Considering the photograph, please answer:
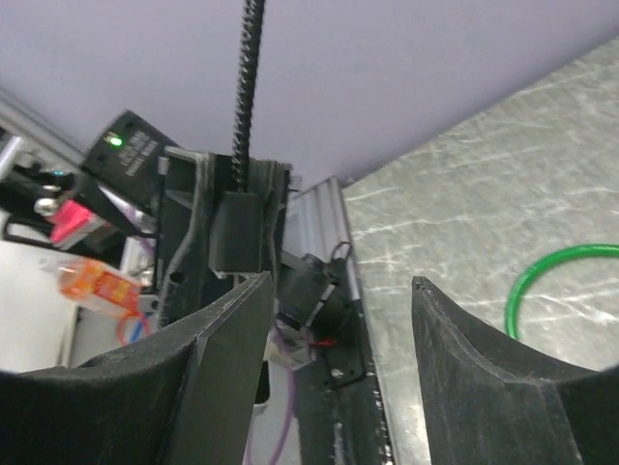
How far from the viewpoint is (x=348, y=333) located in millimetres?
580

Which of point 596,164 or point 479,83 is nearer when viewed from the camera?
point 596,164

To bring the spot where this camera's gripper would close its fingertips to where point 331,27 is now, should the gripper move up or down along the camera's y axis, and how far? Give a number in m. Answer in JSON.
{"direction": "up", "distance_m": 0.309}

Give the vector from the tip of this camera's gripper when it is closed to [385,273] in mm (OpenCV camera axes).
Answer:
(102, 42, 460)

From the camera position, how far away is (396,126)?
28.39 inches

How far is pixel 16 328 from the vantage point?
2597mm

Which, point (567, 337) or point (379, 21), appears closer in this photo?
point (567, 337)

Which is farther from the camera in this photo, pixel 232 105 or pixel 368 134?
pixel 368 134

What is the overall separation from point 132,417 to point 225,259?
154 millimetres

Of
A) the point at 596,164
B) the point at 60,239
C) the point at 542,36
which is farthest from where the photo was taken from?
the point at 60,239

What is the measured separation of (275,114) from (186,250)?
508mm

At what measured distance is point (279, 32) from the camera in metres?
0.597

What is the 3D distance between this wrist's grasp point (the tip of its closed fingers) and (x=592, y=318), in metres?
0.398

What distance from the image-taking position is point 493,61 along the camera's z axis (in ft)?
2.114

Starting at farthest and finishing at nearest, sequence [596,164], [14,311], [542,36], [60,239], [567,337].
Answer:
[14,311] → [60,239] → [542,36] → [596,164] → [567,337]

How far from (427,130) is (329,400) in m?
0.478

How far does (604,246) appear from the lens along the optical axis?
43.6cm

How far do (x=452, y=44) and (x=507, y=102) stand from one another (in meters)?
0.131

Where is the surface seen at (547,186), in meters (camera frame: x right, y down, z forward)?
(0.317, -0.061, 0.525)

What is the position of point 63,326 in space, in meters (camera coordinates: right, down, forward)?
(-1.560, 0.602, 2.855)

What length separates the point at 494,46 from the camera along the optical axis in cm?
62.6

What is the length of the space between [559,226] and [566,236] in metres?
0.018

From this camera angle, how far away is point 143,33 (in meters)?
0.590

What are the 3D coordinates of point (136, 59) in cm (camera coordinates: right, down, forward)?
(-24.0, -24.3, 61.4)

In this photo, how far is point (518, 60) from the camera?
25.37 inches

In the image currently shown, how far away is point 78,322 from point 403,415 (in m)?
2.894

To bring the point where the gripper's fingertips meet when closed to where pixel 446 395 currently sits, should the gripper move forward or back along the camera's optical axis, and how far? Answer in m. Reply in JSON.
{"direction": "back", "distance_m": 0.063}
